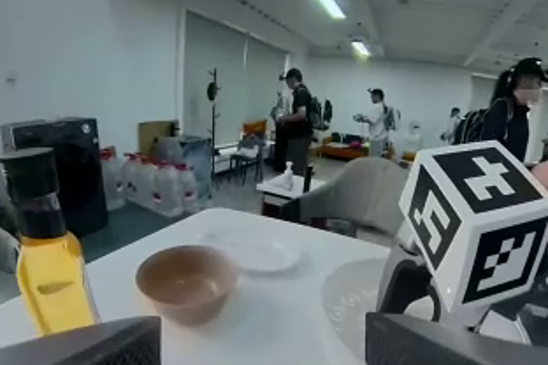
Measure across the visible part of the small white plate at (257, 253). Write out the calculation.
Real span ≈ 17.6 cm
Opposite edges: (204, 243), (297, 262)
Apparent span = √((297 − 204)² + (262 − 243)²) = 95 px
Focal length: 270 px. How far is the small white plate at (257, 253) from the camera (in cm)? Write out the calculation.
Depth = focal length × real span / apparent span = 270 × 17.6 / 95 = 50.0 cm
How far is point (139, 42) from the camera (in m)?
2.837
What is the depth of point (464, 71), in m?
4.950
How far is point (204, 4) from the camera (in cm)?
353.3
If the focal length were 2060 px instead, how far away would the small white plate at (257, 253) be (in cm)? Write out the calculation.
Depth = focal length × real span / apparent span = 2060 × 17.6 / 95 = 381.6 cm
